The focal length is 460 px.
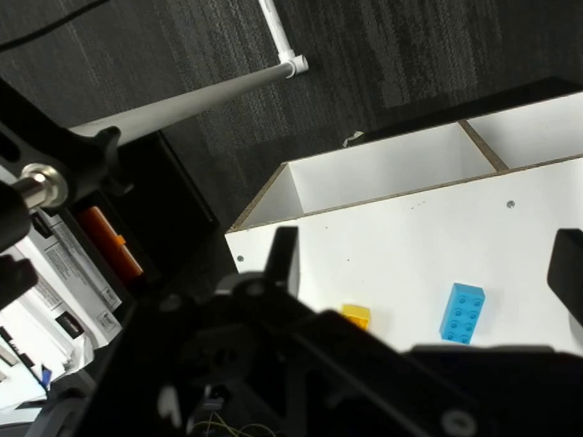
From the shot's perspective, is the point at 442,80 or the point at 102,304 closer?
the point at 102,304

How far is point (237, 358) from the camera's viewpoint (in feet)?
0.383

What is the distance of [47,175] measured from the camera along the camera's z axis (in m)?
0.217

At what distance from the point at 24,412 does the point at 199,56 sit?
0.966 metres

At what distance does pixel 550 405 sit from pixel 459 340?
17.88 inches

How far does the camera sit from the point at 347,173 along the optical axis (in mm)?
753

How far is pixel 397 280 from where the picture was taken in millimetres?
509

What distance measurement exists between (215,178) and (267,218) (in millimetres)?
799

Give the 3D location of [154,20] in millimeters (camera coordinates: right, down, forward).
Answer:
(-354, -518, 1258)

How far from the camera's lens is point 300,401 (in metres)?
0.099

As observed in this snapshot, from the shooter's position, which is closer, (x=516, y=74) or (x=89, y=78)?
(x=516, y=74)

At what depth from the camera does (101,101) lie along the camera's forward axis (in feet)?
4.516

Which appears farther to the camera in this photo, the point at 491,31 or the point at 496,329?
the point at 491,31

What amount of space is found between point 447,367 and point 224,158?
4.283ft

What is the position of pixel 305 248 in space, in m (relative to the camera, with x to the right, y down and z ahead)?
(0.016, 0.033, 0.516)

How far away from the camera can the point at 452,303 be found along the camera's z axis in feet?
1.590

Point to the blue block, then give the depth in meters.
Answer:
(462, 313), 0.482 meters

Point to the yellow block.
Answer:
(355, 315)

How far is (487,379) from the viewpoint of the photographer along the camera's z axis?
0.274 ft
